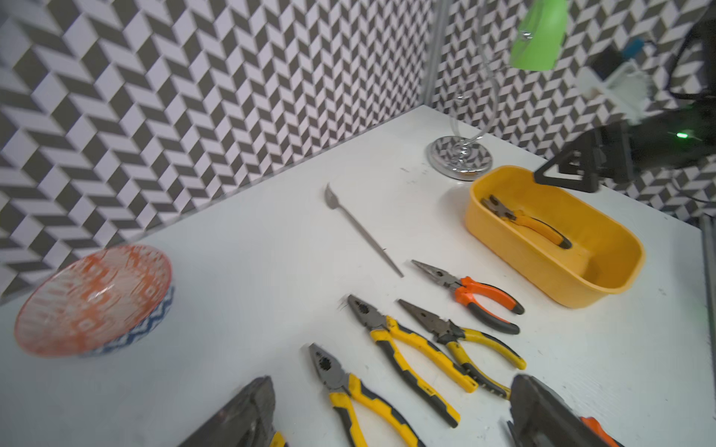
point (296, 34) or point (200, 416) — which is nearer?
point (200, 416)

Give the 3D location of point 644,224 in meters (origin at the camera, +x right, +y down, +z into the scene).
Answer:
(0.517, -0.032, 0.491)

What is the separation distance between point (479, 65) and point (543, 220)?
1.456 feet

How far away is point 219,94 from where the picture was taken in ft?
1.21

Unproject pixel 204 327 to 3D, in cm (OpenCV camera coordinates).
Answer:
(-21.0, 9.8, 29.8)

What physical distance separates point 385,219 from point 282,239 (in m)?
0.17

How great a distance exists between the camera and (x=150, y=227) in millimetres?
384

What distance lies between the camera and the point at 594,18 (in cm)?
49.2

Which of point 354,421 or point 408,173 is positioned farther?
point 408,173

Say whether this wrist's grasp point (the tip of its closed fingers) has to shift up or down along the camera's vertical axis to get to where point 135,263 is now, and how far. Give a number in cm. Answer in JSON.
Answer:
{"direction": "up", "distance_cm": 2.3}

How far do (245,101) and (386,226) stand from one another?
29.5 centimetres

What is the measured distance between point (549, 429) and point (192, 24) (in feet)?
1.56

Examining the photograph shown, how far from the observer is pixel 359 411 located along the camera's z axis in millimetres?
258

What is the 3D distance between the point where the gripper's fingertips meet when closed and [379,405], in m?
0.18

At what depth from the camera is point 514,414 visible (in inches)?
3.24

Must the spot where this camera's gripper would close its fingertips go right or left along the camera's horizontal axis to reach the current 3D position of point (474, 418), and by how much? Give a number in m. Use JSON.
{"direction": "right", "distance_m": 0.098}

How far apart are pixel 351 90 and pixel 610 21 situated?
0.51m

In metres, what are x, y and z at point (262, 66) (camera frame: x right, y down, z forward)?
(-0.185, -0.257, 0.394)

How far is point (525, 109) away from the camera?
2.103 ft

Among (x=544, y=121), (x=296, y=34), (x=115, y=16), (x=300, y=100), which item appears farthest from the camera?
(x=544, y=121)

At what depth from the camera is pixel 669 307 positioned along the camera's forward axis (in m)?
0.37

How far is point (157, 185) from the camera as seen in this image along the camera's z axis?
36.4 centimetres

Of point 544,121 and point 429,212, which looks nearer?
point 429,212

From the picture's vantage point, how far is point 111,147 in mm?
309

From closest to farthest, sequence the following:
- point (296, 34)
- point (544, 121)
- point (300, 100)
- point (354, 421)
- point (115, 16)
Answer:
point (354, 421) → point (115, 16) → point (296, 34) → point (300, 100) → point (544, 121)

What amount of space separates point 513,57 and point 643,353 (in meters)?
0.49

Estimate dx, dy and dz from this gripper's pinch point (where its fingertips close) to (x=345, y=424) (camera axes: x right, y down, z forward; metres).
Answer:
(-0.034, 0.116, 0.145)
